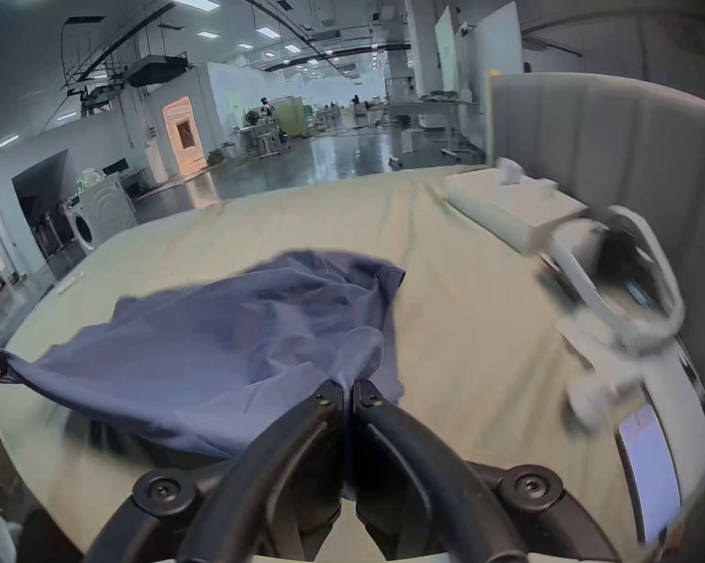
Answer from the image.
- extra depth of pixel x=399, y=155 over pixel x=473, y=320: 2.83 m
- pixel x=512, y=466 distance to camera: 0.16 m
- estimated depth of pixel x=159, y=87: 4.42 m
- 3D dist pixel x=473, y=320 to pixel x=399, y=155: 3.34 m
